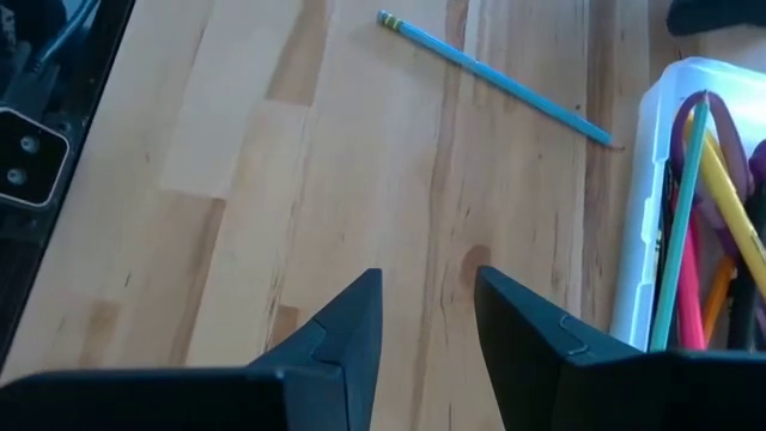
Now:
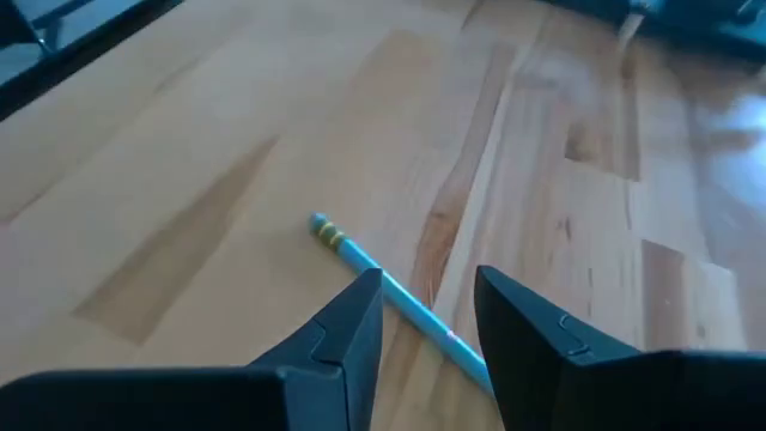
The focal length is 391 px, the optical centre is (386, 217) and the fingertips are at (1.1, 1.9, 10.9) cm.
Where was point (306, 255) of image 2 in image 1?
[382, 38]
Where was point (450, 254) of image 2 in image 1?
[468, 17]
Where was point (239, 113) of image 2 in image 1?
out of view
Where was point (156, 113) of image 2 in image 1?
out of view
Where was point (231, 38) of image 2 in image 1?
out of view
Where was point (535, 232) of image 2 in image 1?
out of view
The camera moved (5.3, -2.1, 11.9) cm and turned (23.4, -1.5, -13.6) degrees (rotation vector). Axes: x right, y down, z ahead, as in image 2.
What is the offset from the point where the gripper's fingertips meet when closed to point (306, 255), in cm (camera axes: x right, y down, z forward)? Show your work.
In image 1: (382, 38)
Lens distortion: small
Without the rotation = (382, 38) rotated by (-23.4, 1.5, 13.6) degrees = (413, 212)
Parallax in x = 413 - 306 = 107 px
Pixels from centre = 413 - 386 = 27 px
Depth = (focal length * move right - pixels from centre * move ahead) / parallax = (391 * 5.3 - 27 * 11.9) / 107 = (2072.3 - 321.3) / 107 = 1751 / 107 = 16.4 cm
Right of the camera = (x - centre x) * depth / focal length = (306 - 386) * 16.4 / 391 = -3.4 cm
Down from the camera = (y - centre y) * depth / focal length = (255 - 217) * 16.4 / 391 = 1.6 cm
From the fingertips = (right, down, depth) - fingertips = (-3.4, 1.6, 16.4) - (1.1, 1.9, 10.9) = (-4.5, -0.3, 5.5) cm
Between the fingers? no
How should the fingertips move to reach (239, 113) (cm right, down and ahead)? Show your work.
In image 1: out of view, so can't triangulate
Depth by eye: about 21.0 cm
Right of the camera = (x - centre x) * depth / focal length = (239 - 386) * 21.0 / 391 = -7.9 cm
Down from the camera = (y - centre y) * depth / focal length = (113 - 217) * 21.0 / 391 = -5.6 cm
From the fingertips = (right, down, depth) - fingertips = (-7.9, -5.6, 21.0) - (1.1, 1.9, 10.9) = (-9.0, -7.5, 10.1) cm
Between the fingers? no
